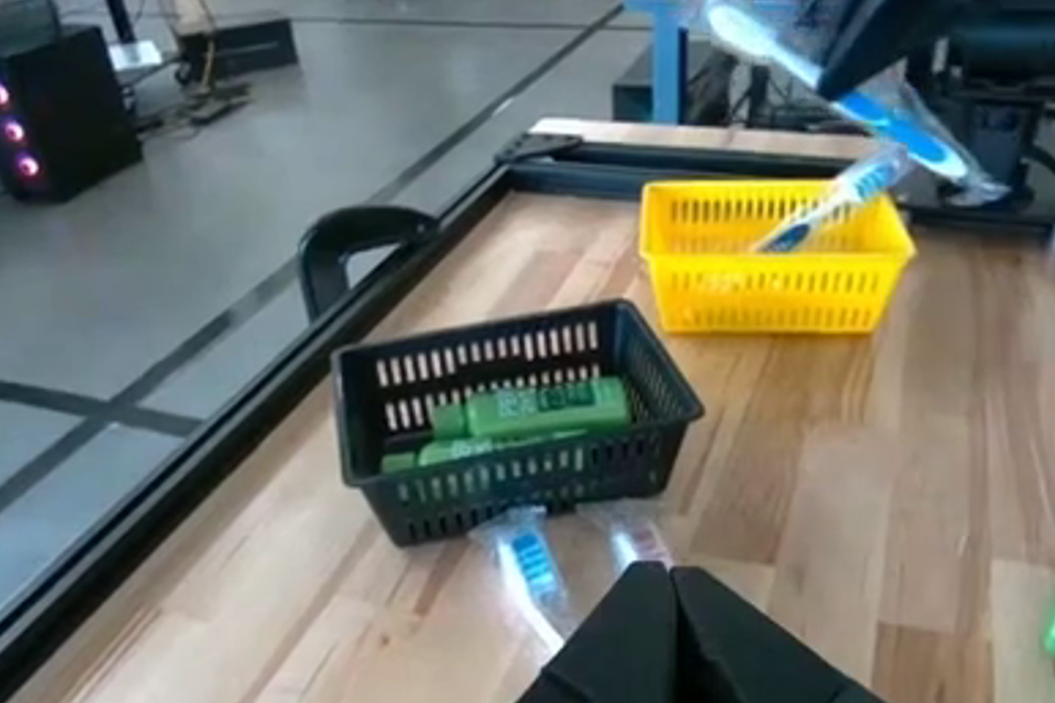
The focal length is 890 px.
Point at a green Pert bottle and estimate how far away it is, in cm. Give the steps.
Position in the image: (509, 414)
Endpoints: (431, 419), (627, 400)
Size in the image = √((627 − 431)² + (419 − 400)²) = 197 px
Physical size ≈ 9.9 cm
Depth = focal length × physical size ÷ size in the image = 890 × 9.9 ÷ 197 = 44.7 cm
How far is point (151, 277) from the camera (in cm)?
274.8
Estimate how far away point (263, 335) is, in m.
2.417
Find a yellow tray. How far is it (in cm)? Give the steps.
Position in the image: (818, 291)
Endpoints: (646, 257), (908, 257)
Size in the image = 908 − 646 = 262 px
Physical size ≈ 14.5 cm
Depth = focal length × physical size ÷ size in the image = 890 × 14.5 ÷ 262 = 49.3 cm
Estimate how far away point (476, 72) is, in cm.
442.5
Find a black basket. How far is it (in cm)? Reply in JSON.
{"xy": [405, 376], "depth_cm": 45.1}
